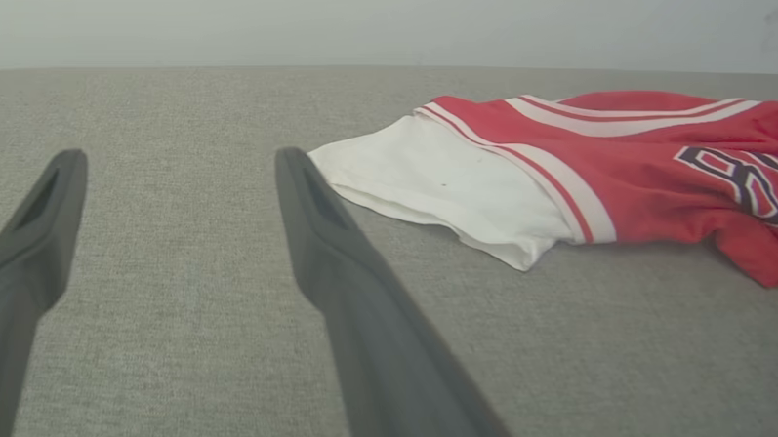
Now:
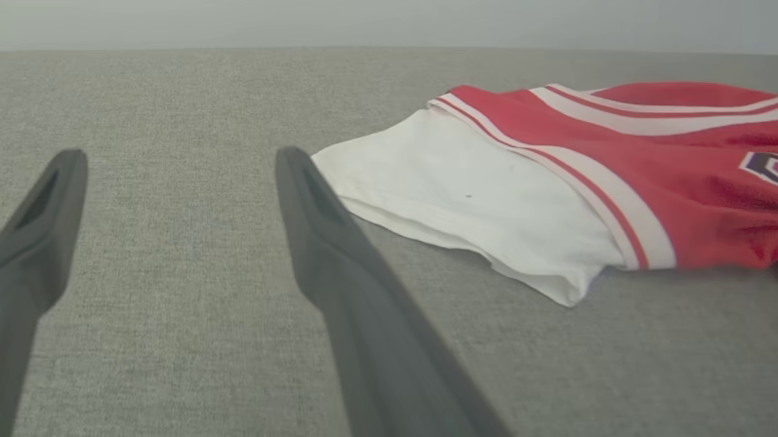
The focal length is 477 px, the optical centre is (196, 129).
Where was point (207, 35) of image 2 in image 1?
[219, 56]
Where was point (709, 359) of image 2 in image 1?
[643, 314]
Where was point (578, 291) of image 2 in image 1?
[530, 256]
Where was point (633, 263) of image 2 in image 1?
[579, 237]
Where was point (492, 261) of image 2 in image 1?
[460, 235]
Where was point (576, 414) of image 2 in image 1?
[524, 351]
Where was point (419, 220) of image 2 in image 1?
[399, 202]
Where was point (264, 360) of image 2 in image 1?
[267, 307]
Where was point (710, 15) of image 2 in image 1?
[691, 37]
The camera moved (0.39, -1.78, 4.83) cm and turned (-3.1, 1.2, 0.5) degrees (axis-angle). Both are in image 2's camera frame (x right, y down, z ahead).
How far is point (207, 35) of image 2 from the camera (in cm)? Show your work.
In image 1: (219, 56)
Lens distortion: small
Corrected for the turn = (219, 56) rotated by (3.1, -1.2, -0.5) degrees = (208, 29)
Shift in y = 29 − 35 = -6 px, too small to triangulate
Depth ≈ 61.8 cm
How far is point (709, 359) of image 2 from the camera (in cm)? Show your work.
In image 1: (643, 314)
Lens distortion: too large to triangulate
Depth ≈ 17.8 cm
